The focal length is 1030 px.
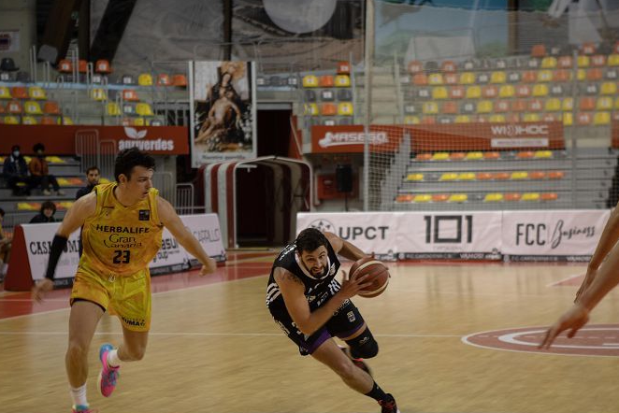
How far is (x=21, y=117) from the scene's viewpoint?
2908cm

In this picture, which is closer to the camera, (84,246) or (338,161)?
(84,246)

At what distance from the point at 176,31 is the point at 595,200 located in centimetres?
1755

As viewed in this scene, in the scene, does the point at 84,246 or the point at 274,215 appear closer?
the point at 84,246

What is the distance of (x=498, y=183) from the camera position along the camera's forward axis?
85.7 ft

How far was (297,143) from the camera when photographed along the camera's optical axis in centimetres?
3168

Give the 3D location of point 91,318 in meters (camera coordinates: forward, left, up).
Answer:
(6.80, 1.43, -0.73)

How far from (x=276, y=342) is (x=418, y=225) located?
12198 millimetres

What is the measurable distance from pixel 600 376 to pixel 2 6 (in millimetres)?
29192

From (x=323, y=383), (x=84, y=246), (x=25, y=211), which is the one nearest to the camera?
(x=84, y=246)

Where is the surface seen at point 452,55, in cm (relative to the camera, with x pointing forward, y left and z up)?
(2648, -365, 386)

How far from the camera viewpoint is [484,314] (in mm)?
13190

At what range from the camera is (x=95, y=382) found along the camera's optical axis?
883cm

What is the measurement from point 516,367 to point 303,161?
72.0 ft

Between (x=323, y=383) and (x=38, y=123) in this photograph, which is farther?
(x=38, y=123)

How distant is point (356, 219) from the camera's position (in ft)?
75.9

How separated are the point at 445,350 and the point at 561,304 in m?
4.28

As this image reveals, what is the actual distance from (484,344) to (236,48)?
86.8 ft

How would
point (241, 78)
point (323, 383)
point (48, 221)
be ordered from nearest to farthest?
point (323, 383), point (48, 221), point (241, 78)

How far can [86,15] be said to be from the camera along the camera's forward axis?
36215 millimetres

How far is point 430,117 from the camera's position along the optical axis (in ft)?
89.5

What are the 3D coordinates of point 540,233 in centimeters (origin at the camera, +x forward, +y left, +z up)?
(2207, -497, -57)

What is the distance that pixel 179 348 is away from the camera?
35.4 feet
